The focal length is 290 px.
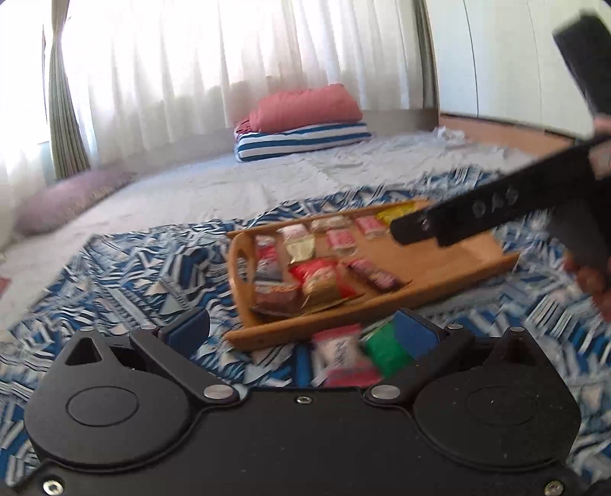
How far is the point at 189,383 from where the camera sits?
6.1 centimetres

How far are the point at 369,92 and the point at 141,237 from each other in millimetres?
1541

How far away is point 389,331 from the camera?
23.7 centimetres

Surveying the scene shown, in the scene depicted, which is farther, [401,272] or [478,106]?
[478,106]

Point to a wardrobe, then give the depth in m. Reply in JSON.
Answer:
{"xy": [508, 57], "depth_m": 0.831}

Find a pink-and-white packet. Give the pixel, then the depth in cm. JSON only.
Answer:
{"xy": [344, 359], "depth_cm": 22.2}

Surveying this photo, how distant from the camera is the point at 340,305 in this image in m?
0.286

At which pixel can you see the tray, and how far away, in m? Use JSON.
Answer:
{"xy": [439, 263], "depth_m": 0.355}

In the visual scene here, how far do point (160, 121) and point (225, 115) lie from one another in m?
0.379

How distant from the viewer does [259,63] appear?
4.513 feet

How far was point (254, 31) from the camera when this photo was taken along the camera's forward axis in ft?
4.178

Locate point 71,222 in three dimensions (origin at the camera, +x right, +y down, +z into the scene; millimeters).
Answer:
(-909, -70, 837)

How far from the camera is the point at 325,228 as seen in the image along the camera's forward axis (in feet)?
1.542

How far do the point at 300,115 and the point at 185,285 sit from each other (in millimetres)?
1126

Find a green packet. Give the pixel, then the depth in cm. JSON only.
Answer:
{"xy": [386, 347], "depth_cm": 22.6}

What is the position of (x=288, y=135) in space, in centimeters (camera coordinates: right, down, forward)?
(-6.8, -47.6, 122.8)

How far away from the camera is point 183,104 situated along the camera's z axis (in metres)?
1.369

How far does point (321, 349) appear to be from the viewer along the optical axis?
24.1 cm

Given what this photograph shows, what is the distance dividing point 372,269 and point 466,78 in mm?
1436

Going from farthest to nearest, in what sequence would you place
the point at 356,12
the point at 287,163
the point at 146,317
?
the point at 356,12 > the point at 287,163 > the point at 146,317

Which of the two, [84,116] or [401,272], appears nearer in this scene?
[401,272]
